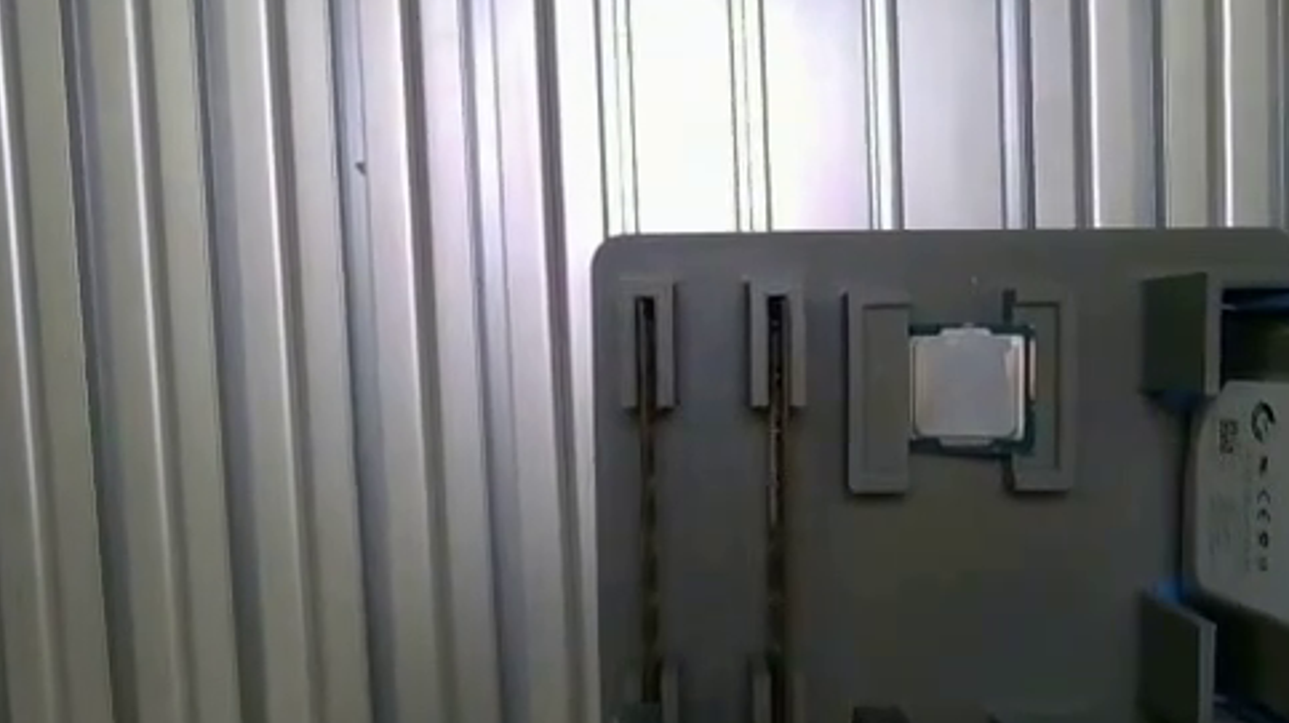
After flipping this image so left swaps with right, is the processor chip located at (970, 390) on the left or right? Left
If I drag the ram straight away from the processor chip located at (970, 390), which way does it move in the image, left or right? Left
If you read the photo like a line of English text, does the grey holder located at (954, 641) come before or after the middle? After
Moving the grey holder located at (954, 641) which way, left or right, would make it less off-centre in the picture? Left
